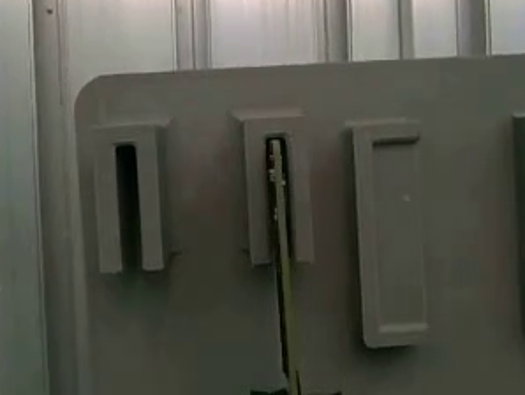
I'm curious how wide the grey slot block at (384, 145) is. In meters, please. approximately 0.018 meters
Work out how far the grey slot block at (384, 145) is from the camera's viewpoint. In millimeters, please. approximately 182 millimeters
